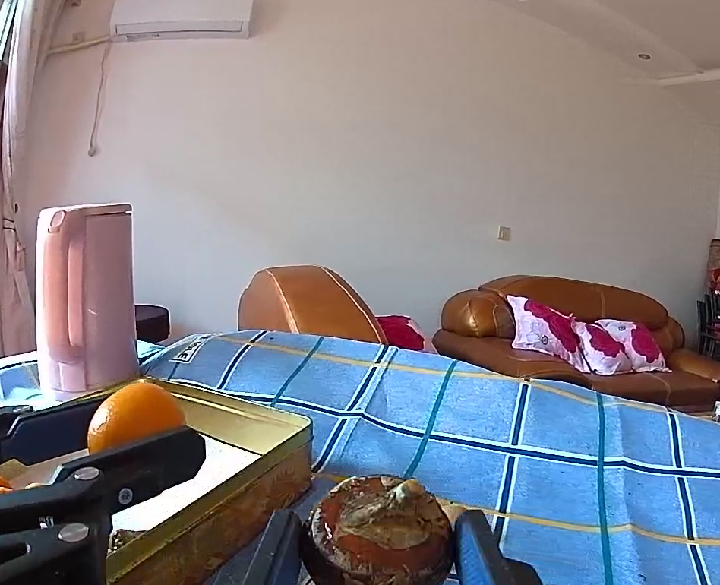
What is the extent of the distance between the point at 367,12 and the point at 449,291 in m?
1.87

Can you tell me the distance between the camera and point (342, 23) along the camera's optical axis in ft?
8.22

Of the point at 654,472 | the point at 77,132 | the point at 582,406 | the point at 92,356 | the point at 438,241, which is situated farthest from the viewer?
the point at 438,241

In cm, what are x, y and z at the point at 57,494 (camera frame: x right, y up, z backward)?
(-7.6, -4.5, -8.9)

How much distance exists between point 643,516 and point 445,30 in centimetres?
308.1

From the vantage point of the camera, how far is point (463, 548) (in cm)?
9.7

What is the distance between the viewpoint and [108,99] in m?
2.21

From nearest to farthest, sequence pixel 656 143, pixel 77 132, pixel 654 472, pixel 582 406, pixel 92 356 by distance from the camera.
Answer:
pixel 654 472 < pixel 582 406 < pixel 92 356 < pixel 77 132 < pixel 656 143

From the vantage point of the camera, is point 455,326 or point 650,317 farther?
point 650,317

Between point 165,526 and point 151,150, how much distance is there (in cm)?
256.7

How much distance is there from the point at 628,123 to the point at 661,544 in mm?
3814

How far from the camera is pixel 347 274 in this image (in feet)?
8.92

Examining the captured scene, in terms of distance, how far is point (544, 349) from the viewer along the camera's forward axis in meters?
2.30

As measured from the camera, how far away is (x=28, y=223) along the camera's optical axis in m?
2.09

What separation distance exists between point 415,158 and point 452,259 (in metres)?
0.67

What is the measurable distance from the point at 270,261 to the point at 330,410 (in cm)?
224.4

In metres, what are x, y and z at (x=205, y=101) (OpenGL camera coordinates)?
(-0.848, 1.111, -2.377)

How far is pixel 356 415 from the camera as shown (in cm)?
41.4

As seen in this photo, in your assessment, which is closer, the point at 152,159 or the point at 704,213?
the point at 152,159

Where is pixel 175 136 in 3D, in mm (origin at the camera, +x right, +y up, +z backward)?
(-1002, 912, -2362)

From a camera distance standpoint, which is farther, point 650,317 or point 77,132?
point 650,317

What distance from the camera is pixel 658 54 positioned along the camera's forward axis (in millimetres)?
2809

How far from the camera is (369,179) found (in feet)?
8.82
